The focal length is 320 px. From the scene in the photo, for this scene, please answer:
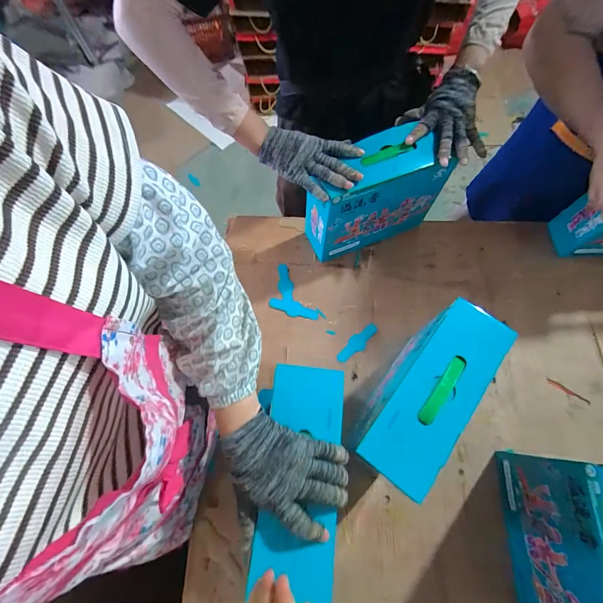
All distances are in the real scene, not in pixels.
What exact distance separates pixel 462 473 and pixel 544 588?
0.170 m

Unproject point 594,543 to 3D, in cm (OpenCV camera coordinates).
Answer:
(35.9, 29.6, 39.2)

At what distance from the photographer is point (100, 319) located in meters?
0.205

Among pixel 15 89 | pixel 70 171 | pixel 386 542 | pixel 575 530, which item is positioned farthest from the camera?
pixel 386 542

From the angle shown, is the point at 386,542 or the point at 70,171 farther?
the point at 386,542

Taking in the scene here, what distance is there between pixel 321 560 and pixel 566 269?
79.8 centimetres

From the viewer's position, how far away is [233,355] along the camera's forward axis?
351 millimetres

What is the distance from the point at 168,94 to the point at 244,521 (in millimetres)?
2302

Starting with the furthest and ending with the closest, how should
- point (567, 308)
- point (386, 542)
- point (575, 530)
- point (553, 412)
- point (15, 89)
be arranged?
point (567, 308), point (553, 412), point (386, 542), point (575, 530), point (15, 89)

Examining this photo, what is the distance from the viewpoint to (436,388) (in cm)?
42.5

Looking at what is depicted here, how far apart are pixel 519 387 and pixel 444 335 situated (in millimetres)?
333

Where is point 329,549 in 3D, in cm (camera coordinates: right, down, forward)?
(3.1, 27.7, 35.8)

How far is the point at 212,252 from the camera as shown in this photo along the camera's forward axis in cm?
32.2

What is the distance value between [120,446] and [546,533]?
0.585m

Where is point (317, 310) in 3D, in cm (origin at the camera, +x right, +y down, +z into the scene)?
(3.6, 2.1, 69.7)

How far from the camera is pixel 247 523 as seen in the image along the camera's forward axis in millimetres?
362

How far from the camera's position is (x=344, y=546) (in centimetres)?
55.2

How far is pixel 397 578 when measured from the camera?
0.536 m

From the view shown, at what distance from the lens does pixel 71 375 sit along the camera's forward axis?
0.641 ft

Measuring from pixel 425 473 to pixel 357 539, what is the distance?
0.886 feet

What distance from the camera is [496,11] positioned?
0.570 m

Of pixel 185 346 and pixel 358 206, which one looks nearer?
pixel 185 346
